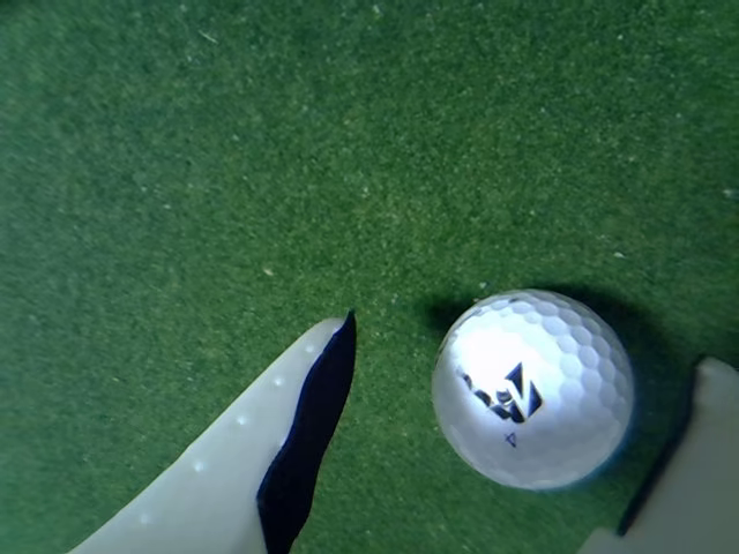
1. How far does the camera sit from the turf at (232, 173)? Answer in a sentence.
The distance from the camera to the turf at (232, 173) is 10.7 centimeters.
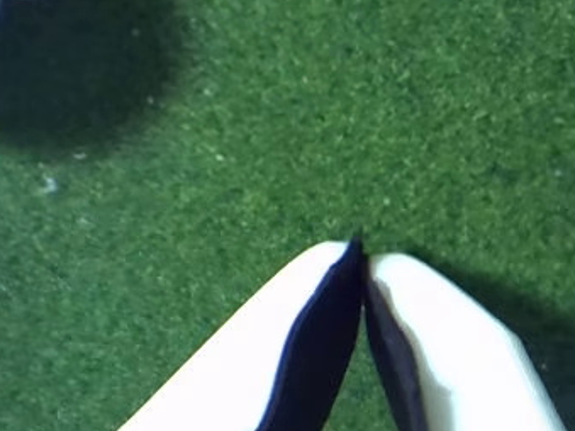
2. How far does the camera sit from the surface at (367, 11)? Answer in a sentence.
The distance from the camera to the surface at (367, 11) is 10.8 centimeters.
